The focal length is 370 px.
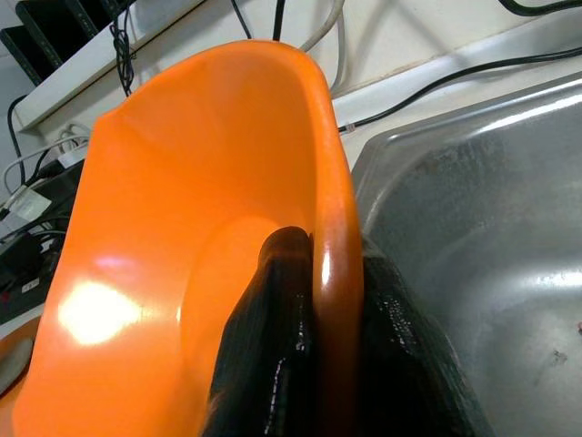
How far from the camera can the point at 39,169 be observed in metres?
0.642

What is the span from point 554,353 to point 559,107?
7.75 inches

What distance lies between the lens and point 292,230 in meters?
0.081

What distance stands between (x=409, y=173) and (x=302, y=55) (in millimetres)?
230

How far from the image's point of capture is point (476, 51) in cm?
36.0

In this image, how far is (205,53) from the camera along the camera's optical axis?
121 millimetres

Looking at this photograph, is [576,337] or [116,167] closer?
[116,167]

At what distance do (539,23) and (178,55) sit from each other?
407mm

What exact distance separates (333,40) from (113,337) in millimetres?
362

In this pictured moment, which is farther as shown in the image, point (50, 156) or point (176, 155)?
point (50, 156)

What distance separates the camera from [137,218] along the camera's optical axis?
0.194 metres

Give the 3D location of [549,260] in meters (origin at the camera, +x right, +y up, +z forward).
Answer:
(0.239, -0.044, 0.334)

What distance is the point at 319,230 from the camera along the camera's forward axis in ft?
0.216

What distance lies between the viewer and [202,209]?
0.179 metres

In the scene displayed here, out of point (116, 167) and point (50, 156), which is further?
point (50, 156)

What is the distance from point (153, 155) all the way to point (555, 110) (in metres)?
0.290

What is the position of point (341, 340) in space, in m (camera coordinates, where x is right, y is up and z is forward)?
(0.008, -0.021, 0.060)

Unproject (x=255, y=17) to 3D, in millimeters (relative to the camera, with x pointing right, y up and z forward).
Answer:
(-40, 221, 410)

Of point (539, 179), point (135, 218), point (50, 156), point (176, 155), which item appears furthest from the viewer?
point (50, 156)

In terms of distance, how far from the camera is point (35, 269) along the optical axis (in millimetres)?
451

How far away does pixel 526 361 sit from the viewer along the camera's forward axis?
0.299m

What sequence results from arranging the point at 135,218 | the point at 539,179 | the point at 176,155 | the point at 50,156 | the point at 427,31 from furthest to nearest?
1. the point at 50,156
2. the point at 427,31
3. the point at 539,179
4. the point at 135,218
5. the point at 176,155

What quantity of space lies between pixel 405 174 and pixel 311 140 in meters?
0.235
